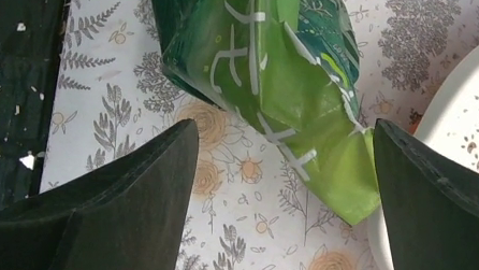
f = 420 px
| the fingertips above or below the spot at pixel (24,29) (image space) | below |
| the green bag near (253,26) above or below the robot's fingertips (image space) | above |
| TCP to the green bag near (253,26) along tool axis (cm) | 3 |
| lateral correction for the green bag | left |
